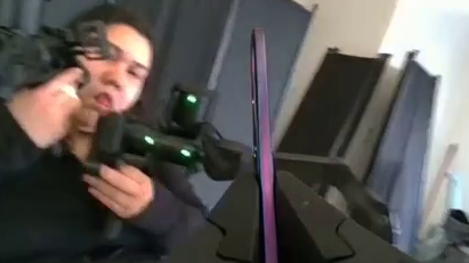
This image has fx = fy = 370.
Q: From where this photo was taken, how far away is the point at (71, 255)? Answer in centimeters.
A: Maybe 55.7 centimeters.
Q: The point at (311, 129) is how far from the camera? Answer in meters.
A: Its depth is about 3.268 meters.
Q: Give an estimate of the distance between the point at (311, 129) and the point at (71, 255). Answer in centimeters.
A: Just about 286.9 centimeters.
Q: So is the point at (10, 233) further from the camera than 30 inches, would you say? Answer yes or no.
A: no
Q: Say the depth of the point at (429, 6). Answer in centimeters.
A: Maybe 318.2 centimeters.
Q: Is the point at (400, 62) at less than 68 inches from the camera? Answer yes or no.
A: no
